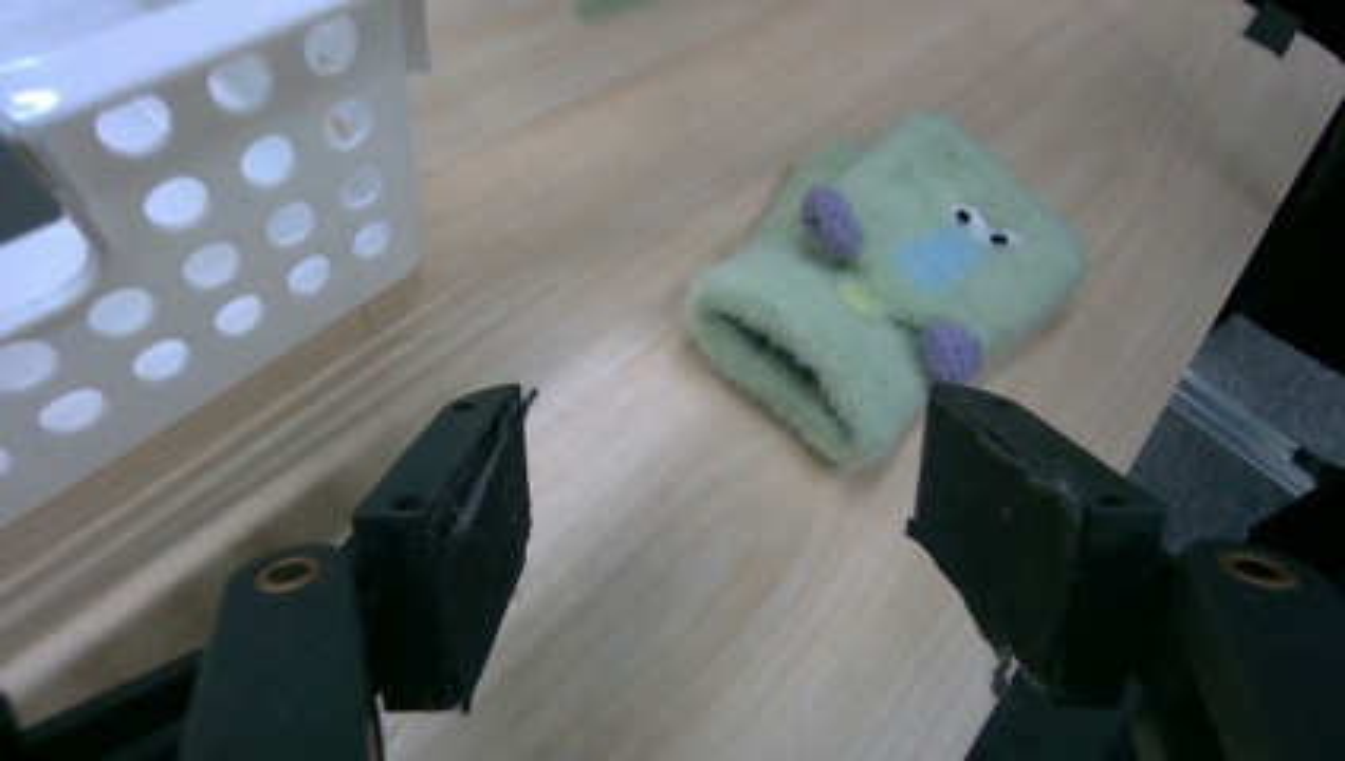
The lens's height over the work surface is 5.6 inches.
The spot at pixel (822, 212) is 1.0 inches above the work surface.
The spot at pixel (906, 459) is 0.0 inches above the work surface.
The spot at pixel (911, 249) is 0.7 inches above the work surface.
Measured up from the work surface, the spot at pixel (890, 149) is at 0.9 inches.
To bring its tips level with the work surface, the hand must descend 1.7 inches.
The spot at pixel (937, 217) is 0.7 inches above the work surface.
